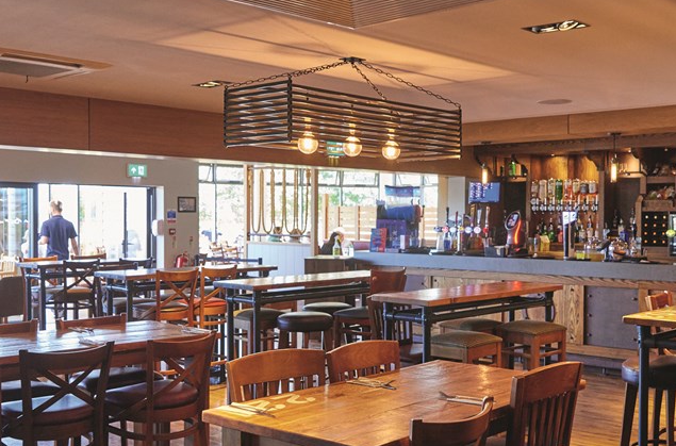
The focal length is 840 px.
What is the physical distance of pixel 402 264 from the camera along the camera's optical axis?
10085mm

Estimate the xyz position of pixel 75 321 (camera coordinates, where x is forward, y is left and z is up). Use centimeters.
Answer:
(537, 160, -61)

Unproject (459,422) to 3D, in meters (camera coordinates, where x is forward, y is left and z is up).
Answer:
(2.66, -0.39, -0.64)

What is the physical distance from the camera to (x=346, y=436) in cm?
266

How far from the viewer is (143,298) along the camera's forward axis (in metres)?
9.04

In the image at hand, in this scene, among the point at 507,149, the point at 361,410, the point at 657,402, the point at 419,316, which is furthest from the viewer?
the point at 507,149

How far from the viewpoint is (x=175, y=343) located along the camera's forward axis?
4457 millimetres

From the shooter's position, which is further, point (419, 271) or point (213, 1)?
point (419, 271)

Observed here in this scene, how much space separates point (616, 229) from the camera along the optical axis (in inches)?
454

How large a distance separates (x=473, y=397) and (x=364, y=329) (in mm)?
4523

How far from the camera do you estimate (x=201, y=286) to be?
818 centimetres

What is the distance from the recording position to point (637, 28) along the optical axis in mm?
5179

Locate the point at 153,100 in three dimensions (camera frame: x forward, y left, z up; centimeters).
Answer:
(888, 186, 125)

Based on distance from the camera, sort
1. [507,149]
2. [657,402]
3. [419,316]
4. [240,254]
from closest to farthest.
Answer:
1. [657,402]
2. [419,316]
3. [507,149]
4. [240,254]

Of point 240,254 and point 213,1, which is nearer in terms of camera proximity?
point 213,1

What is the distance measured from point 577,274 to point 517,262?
0.76 metres

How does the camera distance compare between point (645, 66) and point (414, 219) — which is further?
point (414, 219)

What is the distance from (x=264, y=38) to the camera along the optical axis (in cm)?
575

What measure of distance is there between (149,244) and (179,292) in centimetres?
878

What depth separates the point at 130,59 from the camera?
260 inches

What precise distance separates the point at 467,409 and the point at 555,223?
31.5 feet

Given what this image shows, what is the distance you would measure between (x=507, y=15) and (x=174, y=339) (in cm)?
268

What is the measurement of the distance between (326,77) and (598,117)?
12.7 feet
